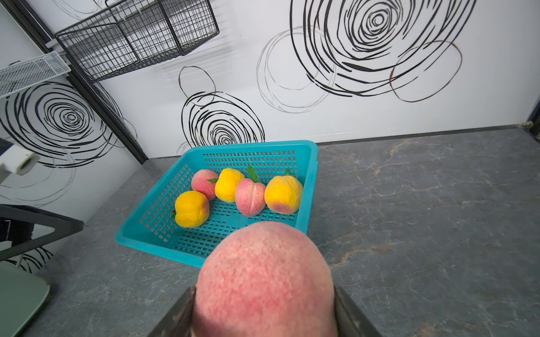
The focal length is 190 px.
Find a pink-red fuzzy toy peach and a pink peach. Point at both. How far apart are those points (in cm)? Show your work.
Pink-red fuzzy toy peach: pixel (265, 288), depth ≈ 7.2 cm
Pink peach: pixel (250, 202), depth ≈ 37.8 cm
Gap in the image plane ≈ 3.6 cm
Depth gap = 37.8 − 7.2 = 30.6 cm
Total distance = √(gap in the image plane² + depth gap²) = √(3.6² + 30.6²) = 30.8 cm
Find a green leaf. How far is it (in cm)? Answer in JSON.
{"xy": [252, 172], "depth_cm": 40.8}
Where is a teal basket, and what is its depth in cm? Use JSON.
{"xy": [150, 233], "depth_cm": 39.8}
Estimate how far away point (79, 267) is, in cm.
46.9
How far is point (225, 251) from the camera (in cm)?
8.7
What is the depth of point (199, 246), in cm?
40.6
